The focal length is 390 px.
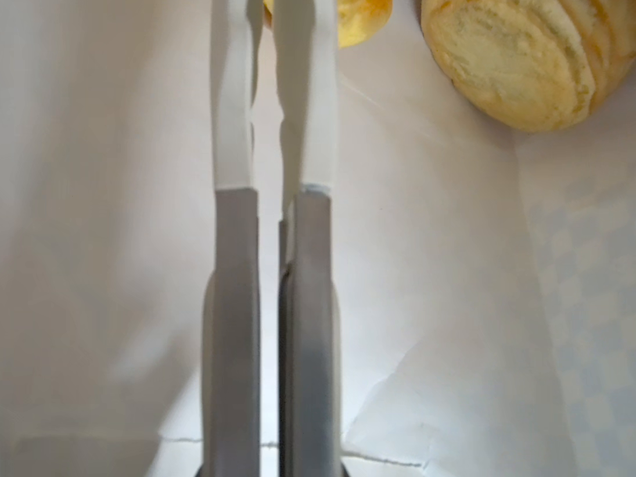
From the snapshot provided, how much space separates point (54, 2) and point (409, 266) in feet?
0.611

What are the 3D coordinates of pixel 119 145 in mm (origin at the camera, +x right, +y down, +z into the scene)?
(-76, -33, 142)

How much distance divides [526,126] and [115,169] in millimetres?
206

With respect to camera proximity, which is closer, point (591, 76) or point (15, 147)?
point (15, 147)

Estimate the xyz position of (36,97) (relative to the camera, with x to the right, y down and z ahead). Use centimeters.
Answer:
(-10.0, -4.7, 13.0)

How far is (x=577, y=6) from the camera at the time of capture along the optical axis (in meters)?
0.181

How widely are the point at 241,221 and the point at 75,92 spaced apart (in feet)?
0.366

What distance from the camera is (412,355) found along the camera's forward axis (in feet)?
0.674

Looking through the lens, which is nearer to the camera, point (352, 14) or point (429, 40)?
point (352, 14)

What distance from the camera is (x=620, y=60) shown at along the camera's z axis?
0.644ft

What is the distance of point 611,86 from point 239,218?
0.678ft

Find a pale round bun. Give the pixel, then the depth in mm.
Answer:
(531, 41), 191 mm

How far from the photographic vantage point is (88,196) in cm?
13.6

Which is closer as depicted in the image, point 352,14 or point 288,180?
point 288,180

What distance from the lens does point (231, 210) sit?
6.9 centimetres

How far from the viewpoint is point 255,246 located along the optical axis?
0.224 feet

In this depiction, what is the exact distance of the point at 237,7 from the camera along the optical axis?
0.236 feet

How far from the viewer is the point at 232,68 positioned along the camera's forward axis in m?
0.071
